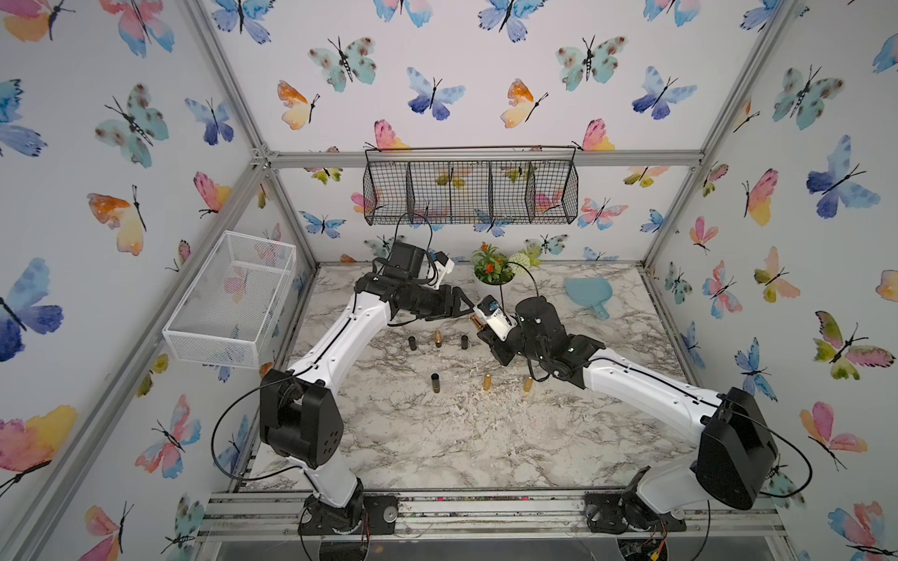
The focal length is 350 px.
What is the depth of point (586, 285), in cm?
118.0
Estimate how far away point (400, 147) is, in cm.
95.2
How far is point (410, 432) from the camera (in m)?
0.875
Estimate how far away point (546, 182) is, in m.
0.992
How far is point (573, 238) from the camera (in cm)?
120.0
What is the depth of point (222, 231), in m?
0.746
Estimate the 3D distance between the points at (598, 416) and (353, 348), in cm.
66.6
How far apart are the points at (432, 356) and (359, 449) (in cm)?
30.1
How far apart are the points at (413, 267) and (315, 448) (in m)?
0.349
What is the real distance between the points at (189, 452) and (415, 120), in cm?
90.0
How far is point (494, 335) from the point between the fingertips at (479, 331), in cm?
9.7
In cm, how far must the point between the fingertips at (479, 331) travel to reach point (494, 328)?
10.3
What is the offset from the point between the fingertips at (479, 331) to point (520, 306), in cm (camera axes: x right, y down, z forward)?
6.7, -6.3, -16.5
